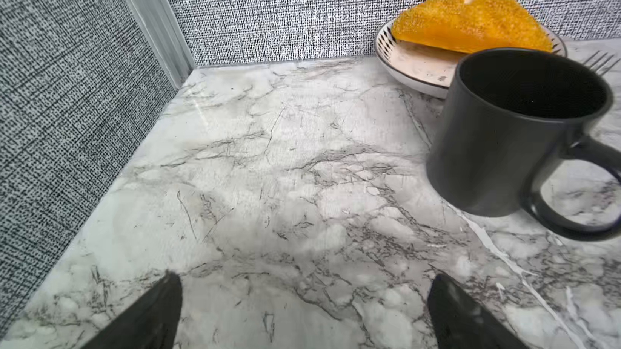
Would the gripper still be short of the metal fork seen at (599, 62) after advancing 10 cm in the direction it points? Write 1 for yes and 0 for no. 1
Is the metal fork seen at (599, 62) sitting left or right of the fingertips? Right.
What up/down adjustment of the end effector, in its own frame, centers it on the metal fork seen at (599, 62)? 3.3 cm up.
